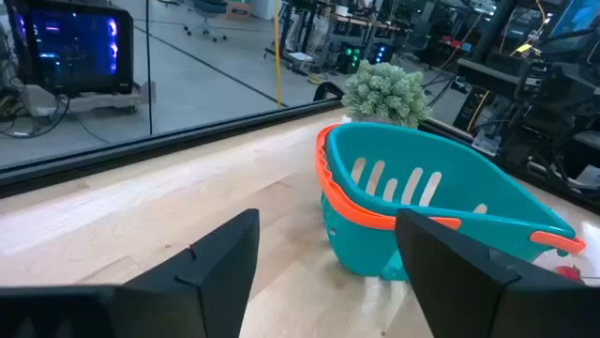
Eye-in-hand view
Gripper-to-spiky pale-green plant ball alignment offset, please. [cm] Reply in plain English.
To aim the arm at the spiky pale-green plant ball, jog it 11.9 centimetres to the right and 0.1 centimetres up.
I need the approach-axis distance from the fingertips to the spiky pale-green plant ball. [cm] Reply in plain English.
Moving straight along its axis, the tool tip reaches the level of the spiky pale-green plant ball after 39.7 centimetres.
